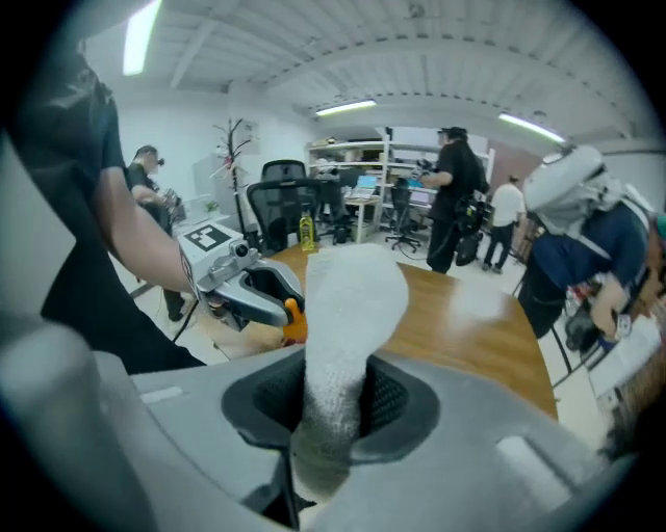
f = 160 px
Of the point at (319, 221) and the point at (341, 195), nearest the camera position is the point at (341, 195).
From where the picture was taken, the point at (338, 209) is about 2.40 meters away.
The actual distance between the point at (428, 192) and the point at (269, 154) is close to 3.09 meters.
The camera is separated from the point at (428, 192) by 2.54 meters.
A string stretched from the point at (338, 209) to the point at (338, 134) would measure 2.92 meters.
